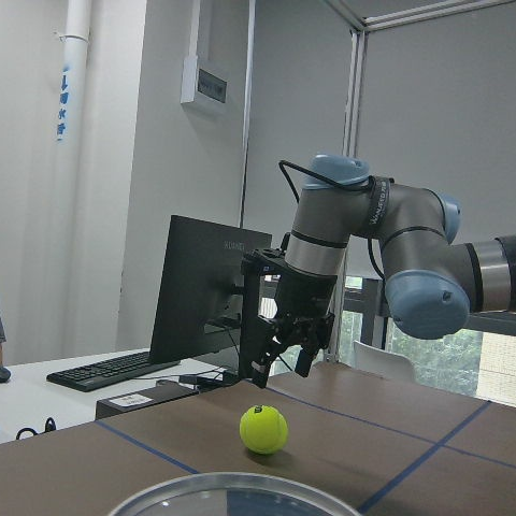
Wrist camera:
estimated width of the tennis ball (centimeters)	7
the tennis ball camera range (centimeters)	69
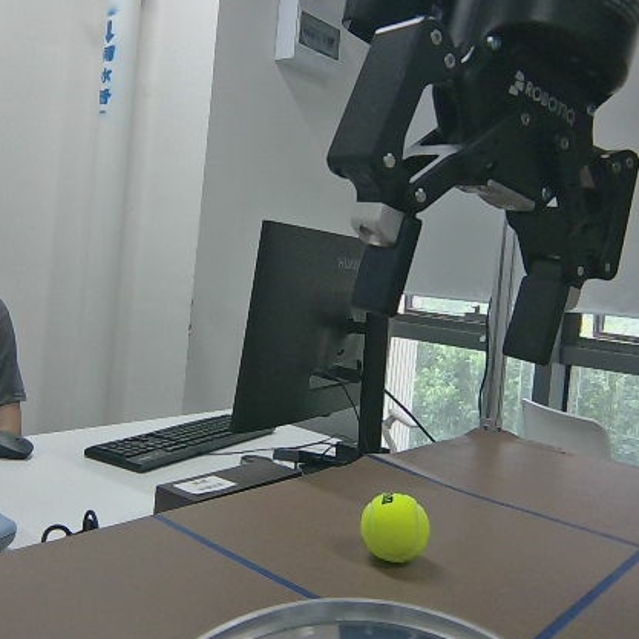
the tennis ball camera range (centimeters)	69
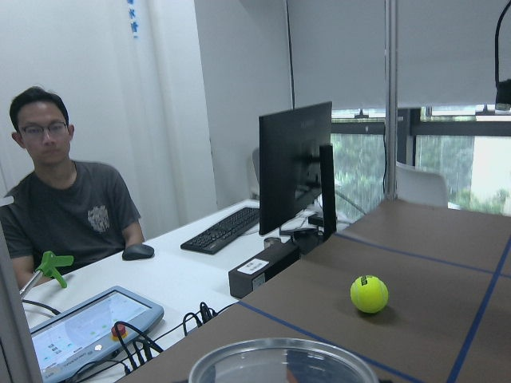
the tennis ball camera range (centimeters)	67
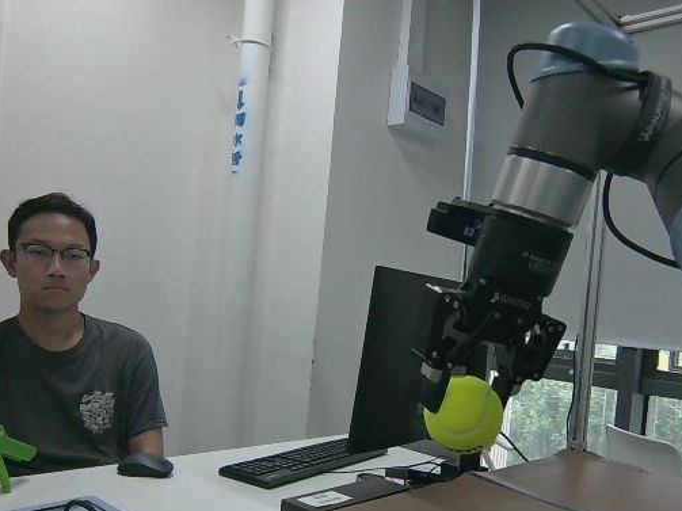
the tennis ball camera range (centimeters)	51
